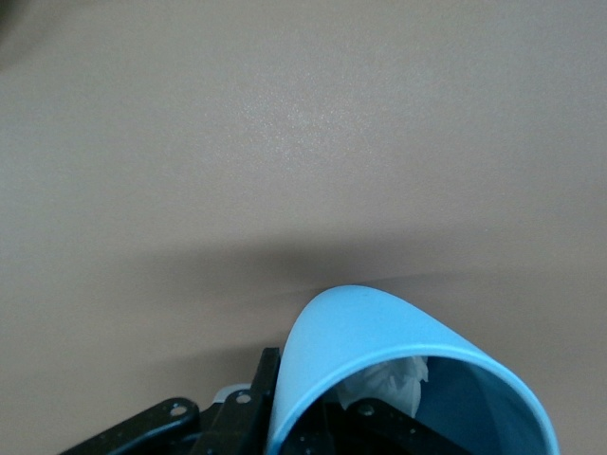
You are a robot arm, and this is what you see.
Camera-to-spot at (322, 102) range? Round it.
18cm
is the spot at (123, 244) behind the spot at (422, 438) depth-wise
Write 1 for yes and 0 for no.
1
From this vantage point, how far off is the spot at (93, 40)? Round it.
18cm
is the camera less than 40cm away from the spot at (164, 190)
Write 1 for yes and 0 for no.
1
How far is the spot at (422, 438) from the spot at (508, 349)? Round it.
13cm
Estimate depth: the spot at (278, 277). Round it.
19cm
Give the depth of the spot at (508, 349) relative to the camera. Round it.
20cm
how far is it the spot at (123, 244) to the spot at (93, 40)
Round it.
10cm
